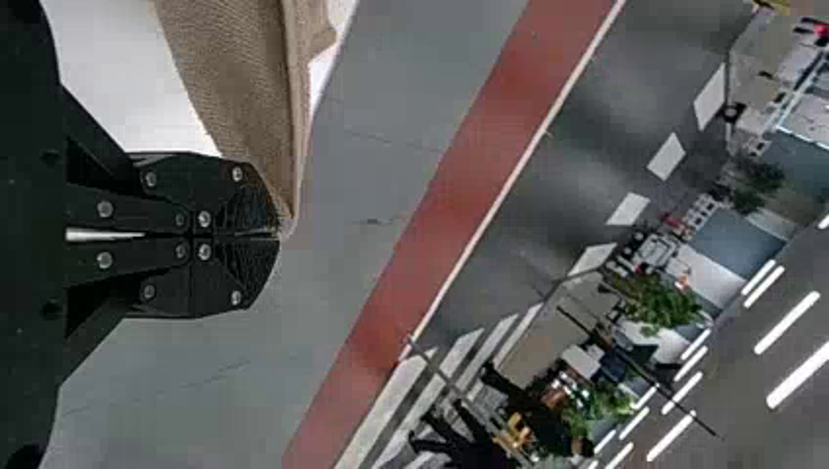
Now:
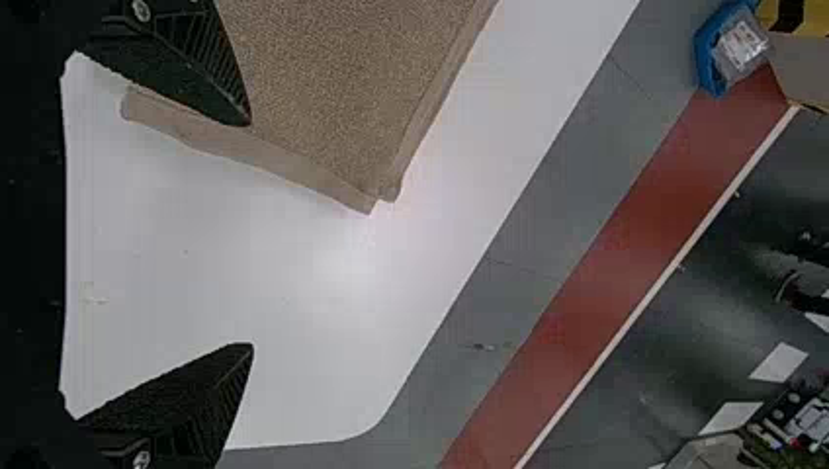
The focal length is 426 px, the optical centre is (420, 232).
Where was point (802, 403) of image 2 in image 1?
[644, 239]
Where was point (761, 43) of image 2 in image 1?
out of view
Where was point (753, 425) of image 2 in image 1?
[610, 262]
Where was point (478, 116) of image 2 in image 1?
out of view
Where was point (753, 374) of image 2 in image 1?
[609, 221]
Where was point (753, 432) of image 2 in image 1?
[610, 268]
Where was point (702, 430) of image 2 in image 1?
[571, 272]
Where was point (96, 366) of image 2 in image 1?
out of view
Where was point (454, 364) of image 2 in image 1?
[351, 240]
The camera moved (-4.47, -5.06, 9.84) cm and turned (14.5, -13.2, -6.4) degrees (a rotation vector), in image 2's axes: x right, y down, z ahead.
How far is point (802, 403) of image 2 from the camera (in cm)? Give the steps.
In image 1: (644, 239)
Lens distortion: small
With the camera's turn undone = (644, 239) rotated by (-14.5, 13.2, 6.4) degrees = (797, 399)
Shift in x = 797 - 802 = -5 px, too small to triangulate
Depth by eye ≈ 679.5 cm
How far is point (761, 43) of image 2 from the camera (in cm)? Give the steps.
In image 1: out of view, so can't triangulate
Depth by eye ≈ 155.9 cm
